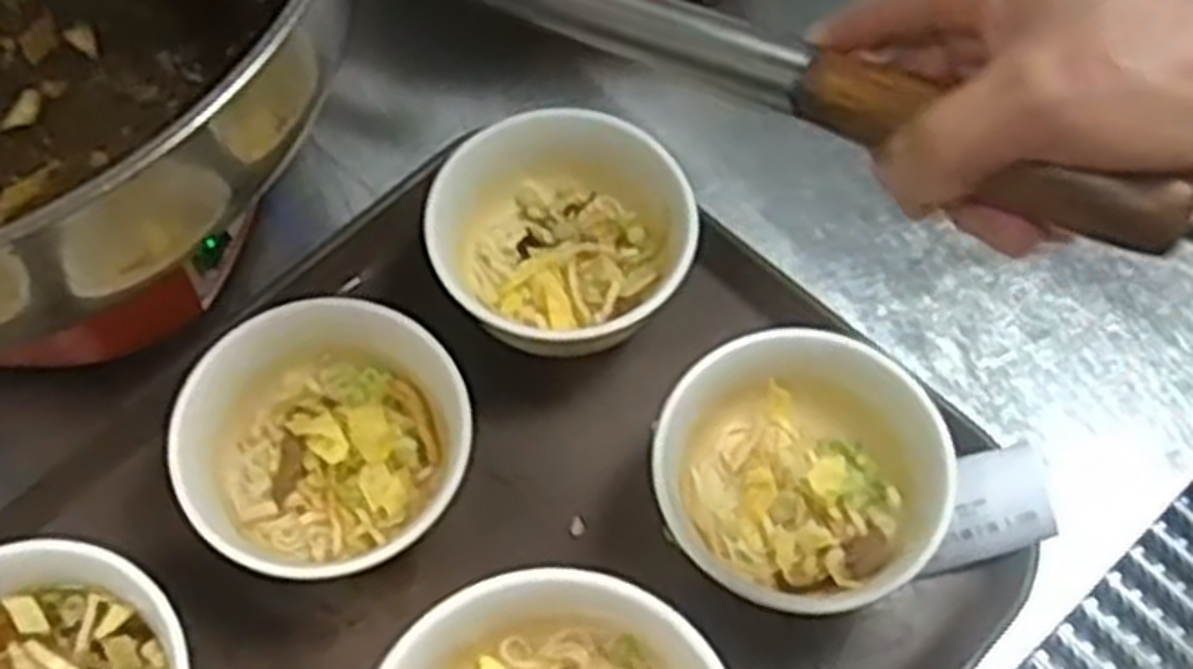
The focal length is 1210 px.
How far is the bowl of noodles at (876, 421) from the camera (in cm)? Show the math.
Edges: (651, 471), (957, 471)
Actual size ~ 14.0 cm
Size in pixels = 957 - 651 = 306 px
Distance from the camera = focal length * actual size / size in pixels = 1210 * 14.0 / 306 = 55.4 cm
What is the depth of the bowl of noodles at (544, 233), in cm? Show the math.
Edges: (423, 233), (699, 233)
Actual size ~ 13.9 cm
Size in pixels = 699 - 423 = 276 px
Distance from the camera = focal length * actual size / size in pixels = 1210 * 13.9 / 276 = 60.9 cm
